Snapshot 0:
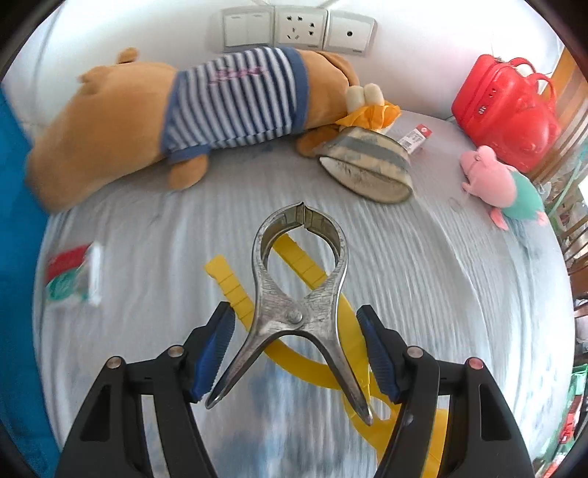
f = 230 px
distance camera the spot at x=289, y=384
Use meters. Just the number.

0.172

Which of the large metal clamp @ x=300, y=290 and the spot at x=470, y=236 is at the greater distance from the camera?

spot at x=470, y=236

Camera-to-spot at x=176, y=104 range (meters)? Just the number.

0.179

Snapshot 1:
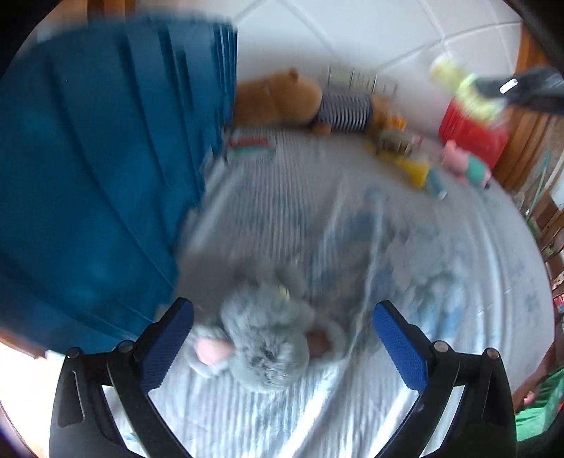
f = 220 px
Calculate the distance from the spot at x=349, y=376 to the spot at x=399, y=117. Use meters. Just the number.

0.632

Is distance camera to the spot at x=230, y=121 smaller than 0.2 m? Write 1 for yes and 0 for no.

0

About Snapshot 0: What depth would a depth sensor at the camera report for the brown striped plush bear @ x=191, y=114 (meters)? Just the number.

0.188

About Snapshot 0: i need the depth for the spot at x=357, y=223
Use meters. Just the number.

0.241

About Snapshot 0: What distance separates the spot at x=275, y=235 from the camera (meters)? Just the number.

0.119

